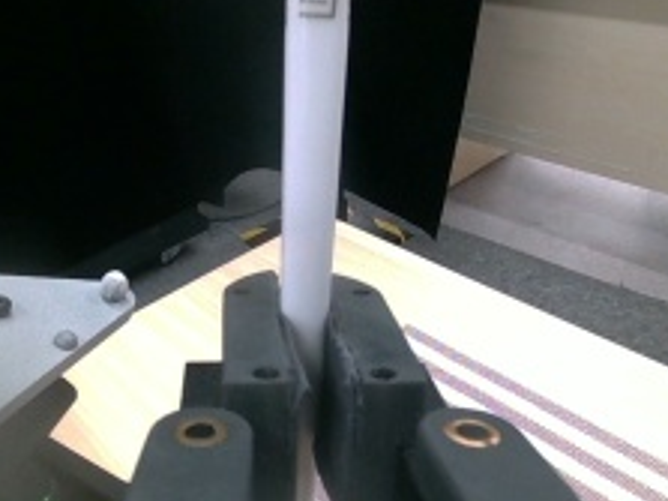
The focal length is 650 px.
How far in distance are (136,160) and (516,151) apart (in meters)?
0.944

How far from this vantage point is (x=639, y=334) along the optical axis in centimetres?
151.5

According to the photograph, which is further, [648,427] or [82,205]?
[82,205]

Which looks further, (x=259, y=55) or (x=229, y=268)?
(x=259, y=55)

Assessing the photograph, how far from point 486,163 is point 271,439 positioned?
2224mm

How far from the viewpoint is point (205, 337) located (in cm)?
48.5

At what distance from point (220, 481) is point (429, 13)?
4.411 ft

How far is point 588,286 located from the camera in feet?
5.464

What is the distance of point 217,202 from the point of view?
175.3 cm

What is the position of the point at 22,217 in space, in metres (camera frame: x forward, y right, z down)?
(1.311, -0.663, -0.072)

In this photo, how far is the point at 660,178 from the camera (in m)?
1.530

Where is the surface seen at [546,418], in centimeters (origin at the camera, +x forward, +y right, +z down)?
(41.9, 12.9, 10.4)

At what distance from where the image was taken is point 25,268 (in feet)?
4.488

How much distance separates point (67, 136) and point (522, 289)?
1.120 meters

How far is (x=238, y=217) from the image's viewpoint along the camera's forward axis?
180.1 centimetres

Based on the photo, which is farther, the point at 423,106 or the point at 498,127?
the point at 498,127

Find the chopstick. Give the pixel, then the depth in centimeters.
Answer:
[313,121], 8.5 centimeters

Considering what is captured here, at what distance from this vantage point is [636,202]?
1994mm
